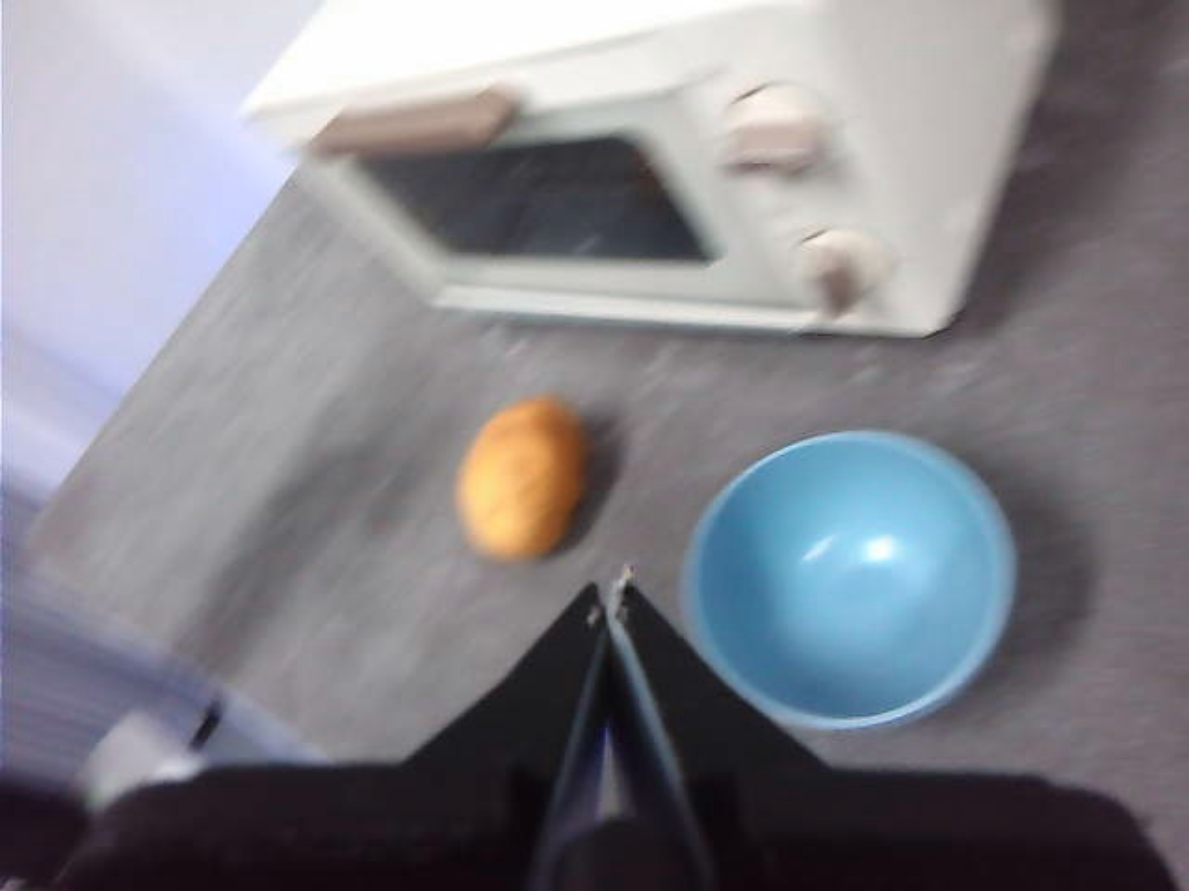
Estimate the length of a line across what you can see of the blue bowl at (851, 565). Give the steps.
Actual span: about 12.5 cm
Edge pixels: (686, 579), (1013, 579)
Apparent span = 1013 - 686 = 327 px
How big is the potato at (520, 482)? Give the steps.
Actual span: about 9.2 cm
Edge pixels: (489, 553), (556, 400)
Apparent span = sqrt((556 - 489)^2 + (553 - 400)^2) = 167 px
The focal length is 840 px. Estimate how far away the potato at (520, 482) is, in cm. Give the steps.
Distance = focal length * actual span / apparent span = 840 * 9.2 / 167 = 46.3 cm
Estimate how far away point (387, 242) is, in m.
0.567
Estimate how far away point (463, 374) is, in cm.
59.5
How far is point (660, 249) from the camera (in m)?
0.430
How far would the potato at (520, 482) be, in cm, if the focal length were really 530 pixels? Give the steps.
Distance = focal length * actual span / apparent span = 530 * 9.2 / 167 = 29.2 cm
